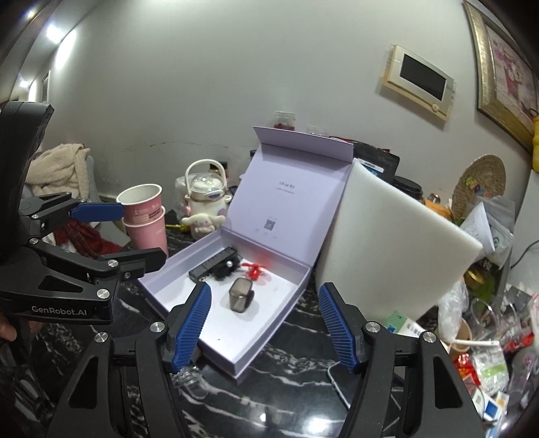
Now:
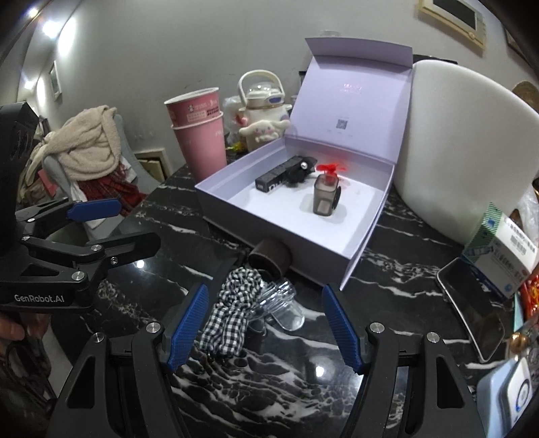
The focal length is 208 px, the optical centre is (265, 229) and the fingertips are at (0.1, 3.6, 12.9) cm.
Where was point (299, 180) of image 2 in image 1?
[226, 275]
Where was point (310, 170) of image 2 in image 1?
[235, 266]
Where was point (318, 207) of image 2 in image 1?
[235, 304]
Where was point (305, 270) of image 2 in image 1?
[213, 357]
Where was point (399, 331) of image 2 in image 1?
[283, 410]
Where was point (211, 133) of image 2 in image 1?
[152, 232]
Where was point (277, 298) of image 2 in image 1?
[189, 376]
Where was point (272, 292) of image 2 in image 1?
[184, 373]
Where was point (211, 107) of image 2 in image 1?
[153, 210]
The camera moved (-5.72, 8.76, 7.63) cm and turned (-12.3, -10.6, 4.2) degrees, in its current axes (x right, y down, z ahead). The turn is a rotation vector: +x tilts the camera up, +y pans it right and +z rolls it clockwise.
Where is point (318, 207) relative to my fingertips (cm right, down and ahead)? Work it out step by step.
In image 1: (235, 304)
Lens distortion: too large to triangulate
Estimated depth ≈ 28.0 cm
Right of the camera ≈ 7.2 cm
Down from the camera ≈ -3.2 cm
Offset = (right, down, depth) - fingertips = (7.2, -3.2, 28.0) - (0.1, 3.6, 12.9) = (7.1, -6.8, 15.1) cm
Between the fingers? no
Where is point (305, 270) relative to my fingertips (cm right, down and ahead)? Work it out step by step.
In image 1: (213, 357)
Lens distortion: too large to triangulate
Estimated depth ≈ 21.5 cm
Right of the camera = (x - centre x) · depth / focal length = (305 - 265) · 21.5 / 208 = 4.1 cm
Down from the camera = (y - centre y) · depth / focal length = (270 - 229) · 21.5 / 208 = 4.2 cm
Offset = (right, down, depth) - fingertips = (4.1, 4.2, 21.5) - (0.1, 3.6, 12.9) = (4.0, 0.6, 8.6) cm
Between the fingers? no
